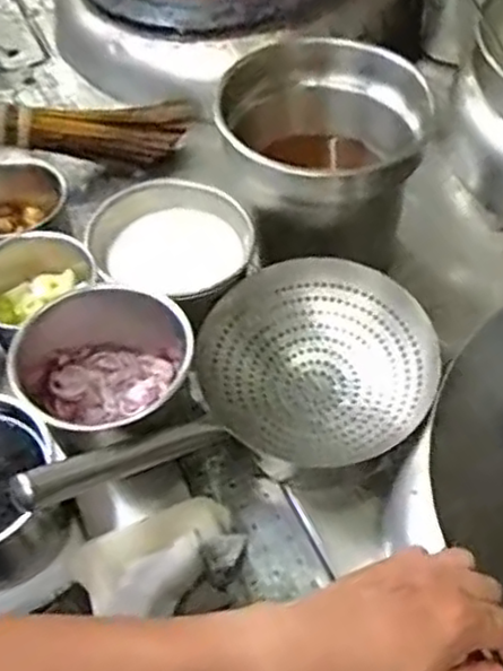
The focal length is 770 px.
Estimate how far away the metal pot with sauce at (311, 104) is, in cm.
88.3
